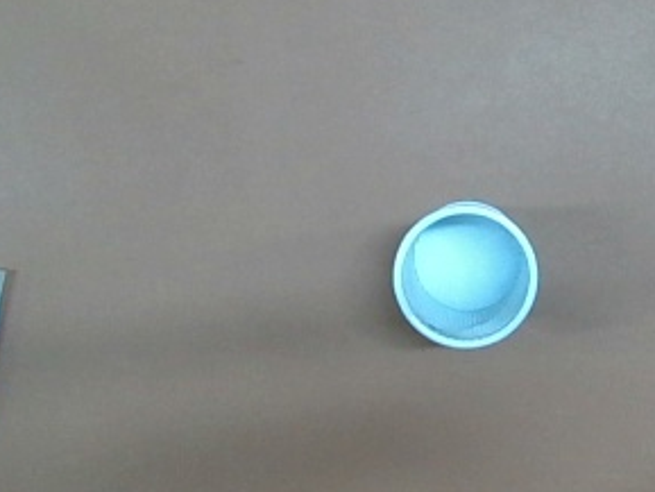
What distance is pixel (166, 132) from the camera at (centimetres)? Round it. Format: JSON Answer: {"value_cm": 66}
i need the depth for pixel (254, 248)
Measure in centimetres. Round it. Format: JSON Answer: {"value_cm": 66}
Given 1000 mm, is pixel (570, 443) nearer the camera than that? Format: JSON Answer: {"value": true}
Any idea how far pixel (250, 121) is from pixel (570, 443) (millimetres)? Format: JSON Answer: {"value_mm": 334}
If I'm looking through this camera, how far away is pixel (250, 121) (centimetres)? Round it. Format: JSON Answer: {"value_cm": 65}
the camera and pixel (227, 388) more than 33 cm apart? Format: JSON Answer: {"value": true}
